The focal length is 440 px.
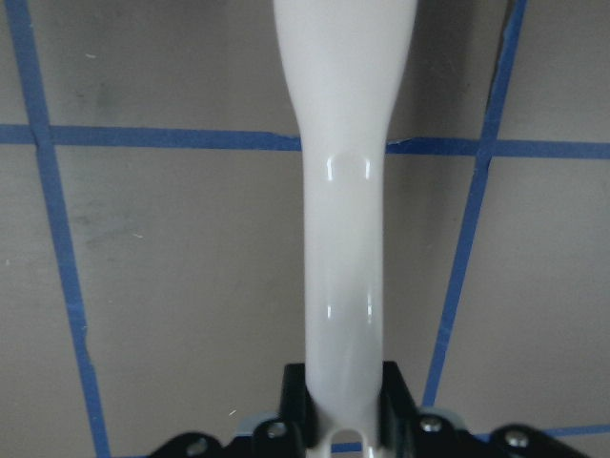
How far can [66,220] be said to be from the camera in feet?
0.790

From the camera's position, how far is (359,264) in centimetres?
12.7

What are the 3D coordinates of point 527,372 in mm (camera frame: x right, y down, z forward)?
(166, 106, 330)

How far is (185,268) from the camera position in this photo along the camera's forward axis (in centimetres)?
26.1

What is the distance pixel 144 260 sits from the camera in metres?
0.256

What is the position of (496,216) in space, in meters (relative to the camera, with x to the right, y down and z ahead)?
(0.115, -0.009, 0.268)

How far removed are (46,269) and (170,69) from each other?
135mm

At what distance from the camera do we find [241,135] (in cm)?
23.2

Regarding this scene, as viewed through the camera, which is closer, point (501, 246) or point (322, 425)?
point (322, 425)

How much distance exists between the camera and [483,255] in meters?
0.280

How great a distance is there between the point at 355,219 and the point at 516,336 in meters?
0.244

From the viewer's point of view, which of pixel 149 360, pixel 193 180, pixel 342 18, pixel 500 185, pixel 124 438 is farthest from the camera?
pixel 124 438

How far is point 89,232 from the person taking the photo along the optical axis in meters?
0.245

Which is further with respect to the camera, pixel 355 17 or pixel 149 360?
pixel 149 360

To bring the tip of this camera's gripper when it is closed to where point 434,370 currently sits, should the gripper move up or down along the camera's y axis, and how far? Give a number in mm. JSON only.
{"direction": "down", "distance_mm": 43}

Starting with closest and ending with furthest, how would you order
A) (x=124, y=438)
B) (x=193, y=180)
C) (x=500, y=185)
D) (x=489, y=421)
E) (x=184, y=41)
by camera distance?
(x=184, y=41) → (x=193, y=180) → (x=500, y=185) → (x=124, y=438) → (x=489, y=421)

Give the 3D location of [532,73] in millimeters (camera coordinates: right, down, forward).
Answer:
(118, -82, 231)

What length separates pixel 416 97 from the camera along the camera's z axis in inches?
9.10

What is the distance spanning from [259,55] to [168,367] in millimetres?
203

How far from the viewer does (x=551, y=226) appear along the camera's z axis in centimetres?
27.6

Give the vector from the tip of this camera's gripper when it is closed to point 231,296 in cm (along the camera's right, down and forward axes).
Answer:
(-5.8, -1.7, 11.2)

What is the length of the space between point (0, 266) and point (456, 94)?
267mm

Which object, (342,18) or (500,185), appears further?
(500,185)

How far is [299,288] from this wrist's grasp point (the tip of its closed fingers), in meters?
0.119

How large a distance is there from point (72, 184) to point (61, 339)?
10.3cm

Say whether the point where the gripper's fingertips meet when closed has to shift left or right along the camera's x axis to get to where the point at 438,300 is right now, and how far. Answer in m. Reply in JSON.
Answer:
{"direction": "right", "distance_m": 0.075}

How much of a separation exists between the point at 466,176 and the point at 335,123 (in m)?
0.157
